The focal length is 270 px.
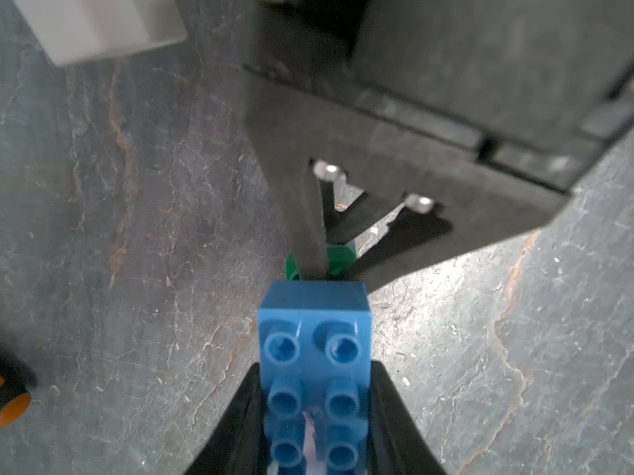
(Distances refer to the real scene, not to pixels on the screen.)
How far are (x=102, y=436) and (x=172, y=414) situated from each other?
0.232 ft

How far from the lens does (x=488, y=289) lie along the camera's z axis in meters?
0.166

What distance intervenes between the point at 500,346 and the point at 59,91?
31.9 cm

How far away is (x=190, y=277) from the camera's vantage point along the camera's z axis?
182 millimetres

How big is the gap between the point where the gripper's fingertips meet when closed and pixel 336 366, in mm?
26

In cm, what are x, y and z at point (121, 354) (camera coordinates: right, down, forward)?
(-14.9, 8.3, 20.1)

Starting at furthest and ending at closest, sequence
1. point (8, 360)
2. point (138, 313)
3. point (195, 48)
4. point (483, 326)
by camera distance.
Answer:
point (8, 360)
point (138, 313)
point (483, 326)
point (195, 48)

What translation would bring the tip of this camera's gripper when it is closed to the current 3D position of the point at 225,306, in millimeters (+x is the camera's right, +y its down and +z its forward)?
(-62, -4, 88)

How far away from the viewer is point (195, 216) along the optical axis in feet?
0.565

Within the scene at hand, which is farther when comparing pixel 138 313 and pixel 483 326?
pixel 138 313

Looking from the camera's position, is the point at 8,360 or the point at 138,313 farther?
the point at 8,360

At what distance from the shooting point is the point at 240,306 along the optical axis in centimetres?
18.3

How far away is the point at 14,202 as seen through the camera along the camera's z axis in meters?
0.182

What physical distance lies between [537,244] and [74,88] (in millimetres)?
295

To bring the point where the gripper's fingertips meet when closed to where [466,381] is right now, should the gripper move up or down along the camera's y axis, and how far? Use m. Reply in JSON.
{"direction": "down", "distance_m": 0.041}

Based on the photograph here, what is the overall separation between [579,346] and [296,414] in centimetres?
19.4

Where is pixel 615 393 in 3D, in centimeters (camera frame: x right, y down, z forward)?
(18.9, 9.3, 17.3)

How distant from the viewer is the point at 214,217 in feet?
0.561

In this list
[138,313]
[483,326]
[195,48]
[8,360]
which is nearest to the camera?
[195,48]

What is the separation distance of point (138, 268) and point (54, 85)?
11.9cm

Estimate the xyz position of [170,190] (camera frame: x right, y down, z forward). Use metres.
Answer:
(-0.095, -0.029, 0.170)

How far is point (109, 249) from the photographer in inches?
7.19

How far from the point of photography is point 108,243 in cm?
18.2

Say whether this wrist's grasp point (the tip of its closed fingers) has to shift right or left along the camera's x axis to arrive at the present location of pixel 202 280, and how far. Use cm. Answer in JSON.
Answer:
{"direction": "left", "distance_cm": 7.8}

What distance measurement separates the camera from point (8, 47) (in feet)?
0.523

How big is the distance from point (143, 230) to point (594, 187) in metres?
0.274
